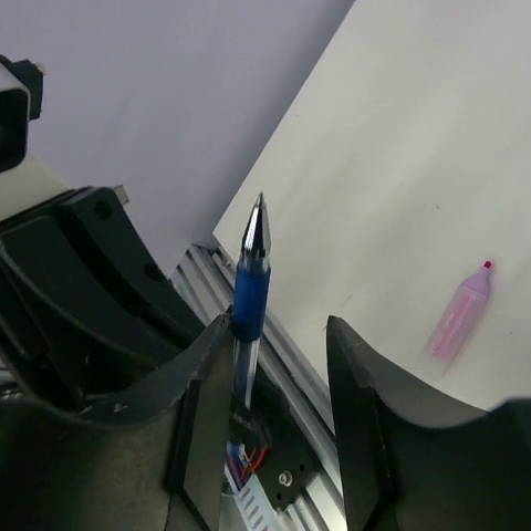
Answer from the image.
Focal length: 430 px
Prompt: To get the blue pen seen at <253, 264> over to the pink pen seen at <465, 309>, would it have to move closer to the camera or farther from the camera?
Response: Farther.

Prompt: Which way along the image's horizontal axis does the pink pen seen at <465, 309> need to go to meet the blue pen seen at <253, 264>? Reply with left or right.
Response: Left.

